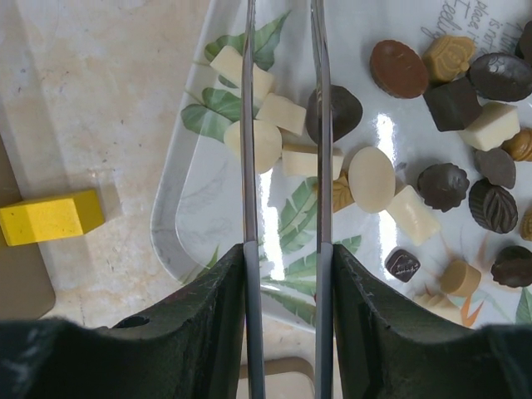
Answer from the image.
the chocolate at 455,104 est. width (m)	0.03
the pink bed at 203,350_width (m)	pink bed not found
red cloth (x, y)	no red cloth in view
